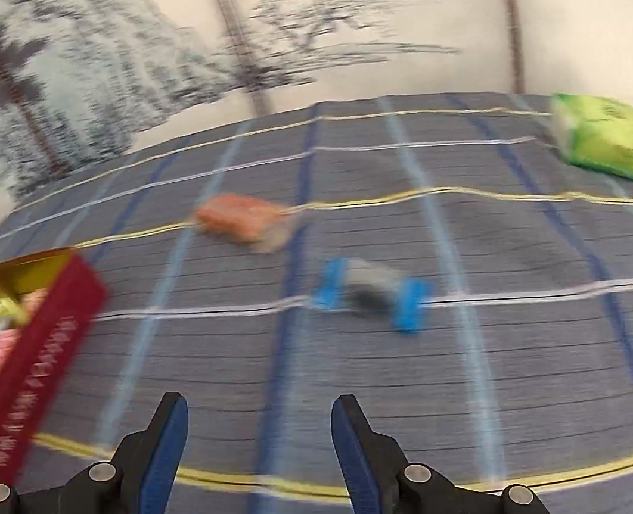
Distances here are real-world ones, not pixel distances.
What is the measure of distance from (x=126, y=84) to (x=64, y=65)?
153mm

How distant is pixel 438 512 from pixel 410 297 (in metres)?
0.150

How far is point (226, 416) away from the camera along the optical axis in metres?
0.173

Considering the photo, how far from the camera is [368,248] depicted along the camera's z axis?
25.6 centimetres

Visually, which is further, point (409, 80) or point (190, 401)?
point (409, 80)

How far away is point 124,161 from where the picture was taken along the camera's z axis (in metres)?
0.554

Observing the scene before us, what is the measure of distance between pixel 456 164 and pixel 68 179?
26.66 inches

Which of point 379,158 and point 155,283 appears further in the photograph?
point 379,158

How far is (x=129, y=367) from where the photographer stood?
0.209 m

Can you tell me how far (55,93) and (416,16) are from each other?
2.383 ft

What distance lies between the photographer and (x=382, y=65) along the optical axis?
593 millimetres

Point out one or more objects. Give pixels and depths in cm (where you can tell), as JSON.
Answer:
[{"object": "green pack", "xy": [609, 139]}, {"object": "orange snack pack", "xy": [239, 217], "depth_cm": 28.5}, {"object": "small blue-ended wrapper", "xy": [371, 290], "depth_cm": 20.3}]

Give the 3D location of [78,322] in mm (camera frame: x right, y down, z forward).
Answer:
(-179, 46, 232)

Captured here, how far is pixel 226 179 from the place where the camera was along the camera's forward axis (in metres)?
0.389

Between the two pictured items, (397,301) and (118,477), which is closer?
(118,477)

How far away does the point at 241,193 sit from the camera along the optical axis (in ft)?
1.167

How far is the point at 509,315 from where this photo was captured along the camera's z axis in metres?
0.190

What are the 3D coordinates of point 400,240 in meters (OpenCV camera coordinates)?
(0.060, -0.013, 0.256)
